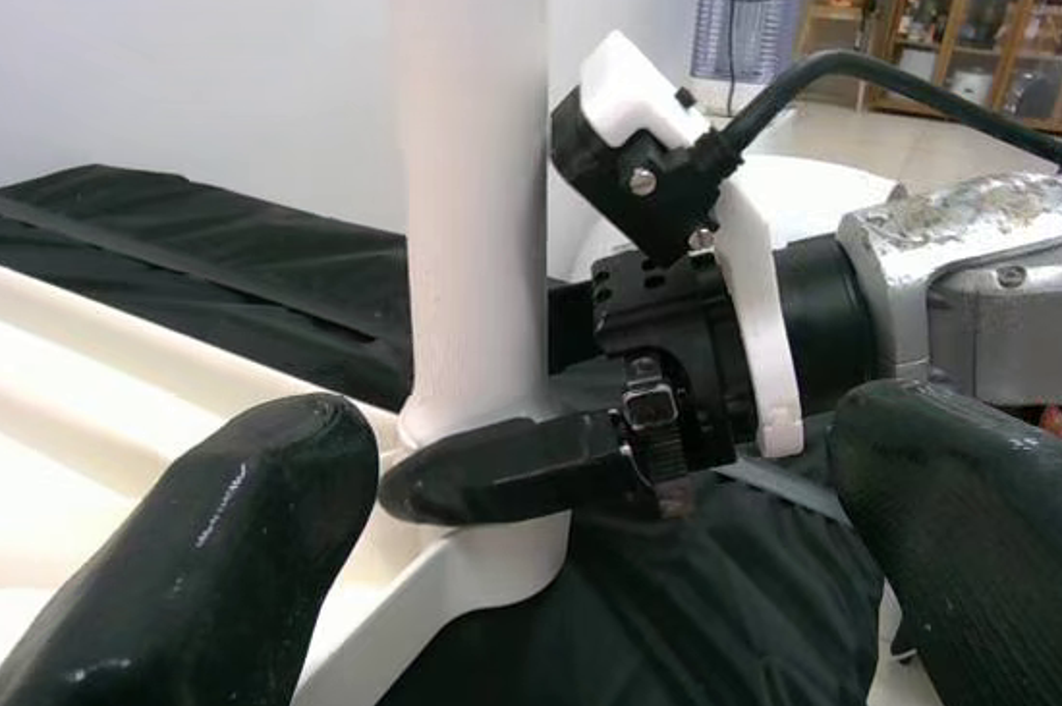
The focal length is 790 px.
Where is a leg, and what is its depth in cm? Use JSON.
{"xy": [472, 153], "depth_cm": 17.1}
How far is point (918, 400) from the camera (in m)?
0.088
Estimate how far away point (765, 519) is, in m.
0.261
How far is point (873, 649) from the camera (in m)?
0.232
